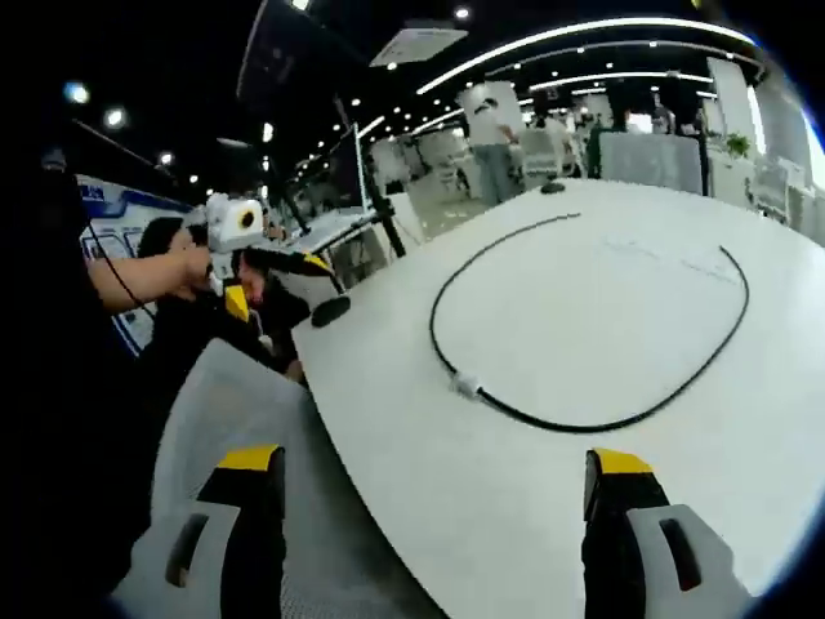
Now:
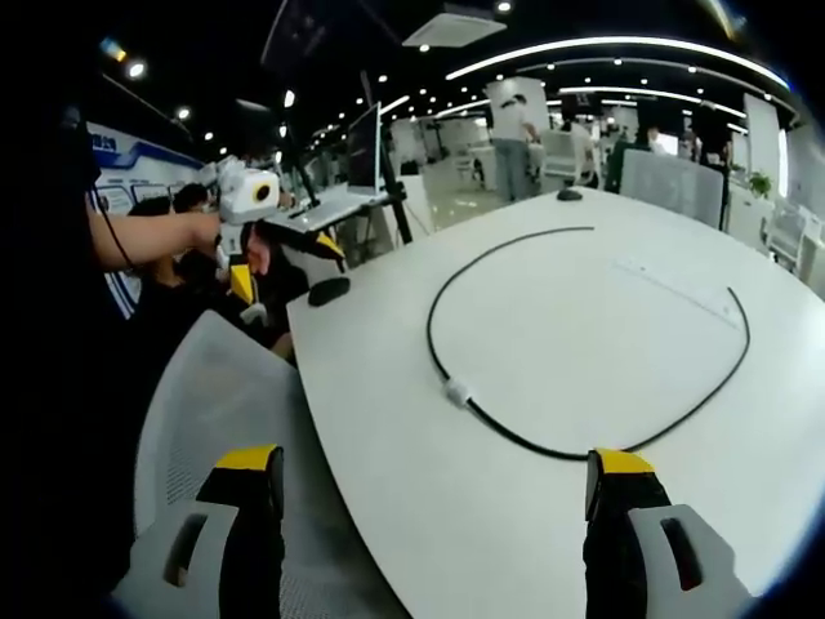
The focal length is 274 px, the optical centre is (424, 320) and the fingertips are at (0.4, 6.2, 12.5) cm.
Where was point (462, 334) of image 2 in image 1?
[464, 332]
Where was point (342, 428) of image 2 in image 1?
[354, 443]
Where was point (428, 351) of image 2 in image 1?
[434, 351]
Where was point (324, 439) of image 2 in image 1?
[337, 455]
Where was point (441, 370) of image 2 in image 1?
[448, 366]
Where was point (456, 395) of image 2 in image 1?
[466, 388]
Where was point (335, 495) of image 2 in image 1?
[361, 508]
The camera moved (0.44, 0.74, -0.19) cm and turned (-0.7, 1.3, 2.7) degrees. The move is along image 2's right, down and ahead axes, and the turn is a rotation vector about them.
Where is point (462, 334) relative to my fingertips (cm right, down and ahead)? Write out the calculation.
Same point in image 1: (464, 332)
Lens distortion: small
With the camera's turn undone = (464, 332) rotated by (0.7, -1.3, -2.7) degrees = (458, 327)
Shift in y = 327 − 334 = -7 px, too small to triangulate
Estimated depth ≈ 38.0 cm
Right of the camera = (x − centre x) × depth ÷ focal length = (462 − 424) × 38.0 ÷ 274 = 5.3 cm
Down from the camera = (y − centre y) × depth ÷ focal length = (334 − 320) × 38.0 ÷ 274 = 1.9 cm
Offset = (right, down, depth) − fingertips = (5.3, 1.9, 38.0) − (0.4, 6.2, 12.5) = (4.9, -4.3, 25.5) cm
Between the fingers? no
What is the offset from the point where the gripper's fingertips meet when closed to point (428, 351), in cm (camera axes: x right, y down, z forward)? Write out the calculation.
Same point in image 1: (434, 351)
Lens distortion: small
With the camera's turn undone = (434, 351) rotated by (0.7, -1.3, -2.7) degrees = (429, 347)
Shift in y = 347 − 351 = -4 px, too small to triangulate
Estimated depth ≈ 36.8 cm
Right of the camera = (x − centre x) × depth ÷ focal length = (428 − 424) × 36.8 ÷ 274 = 0.5 cm
Down from the camera = (y − centre y) × depth ÷ focal length = (351 − 320) × 36.8 ÷ 274 = 4.2 cm
Offset = (right, down, depth) − fingertips = (0.5, 4.2, 36.8) − (0.4, 6.2, 12.5) = (0.1, -2.0, 24.3) cm
Between the fingers? no
